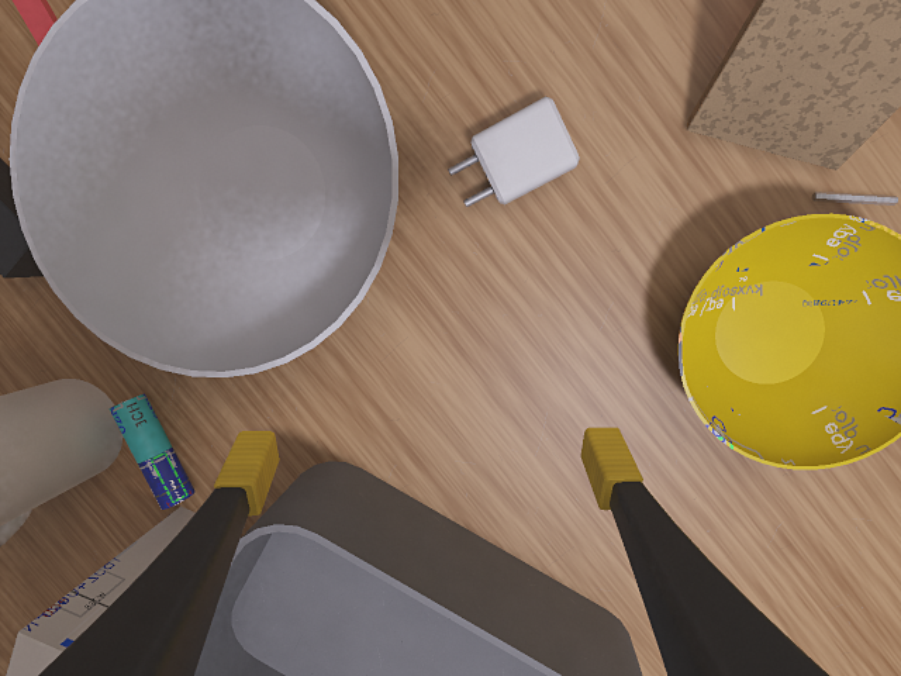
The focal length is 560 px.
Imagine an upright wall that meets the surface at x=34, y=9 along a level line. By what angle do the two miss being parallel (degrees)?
89
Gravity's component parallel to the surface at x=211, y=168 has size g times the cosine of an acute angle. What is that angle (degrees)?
90
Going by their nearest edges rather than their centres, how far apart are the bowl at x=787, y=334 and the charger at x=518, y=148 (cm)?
8
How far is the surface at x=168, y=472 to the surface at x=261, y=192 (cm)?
18
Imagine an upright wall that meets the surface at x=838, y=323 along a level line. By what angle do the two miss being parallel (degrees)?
46
